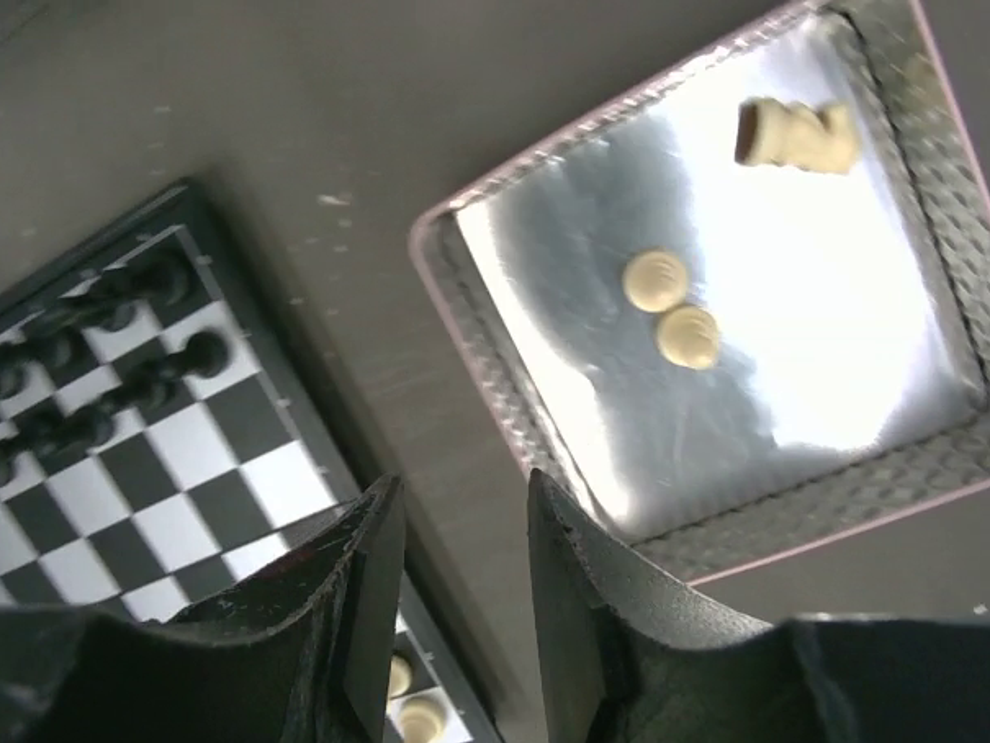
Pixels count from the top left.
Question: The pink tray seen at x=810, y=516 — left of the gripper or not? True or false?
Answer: false

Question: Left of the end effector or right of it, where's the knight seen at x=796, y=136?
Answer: Should be right.

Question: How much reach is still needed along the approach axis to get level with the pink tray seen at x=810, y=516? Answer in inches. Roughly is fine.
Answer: Still 2in.

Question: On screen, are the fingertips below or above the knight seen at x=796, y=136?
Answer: In the camera image, the fingertips are below the knight seen at x=796, y=136.

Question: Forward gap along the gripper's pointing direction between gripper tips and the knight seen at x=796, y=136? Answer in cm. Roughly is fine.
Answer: Around 13cm to go.

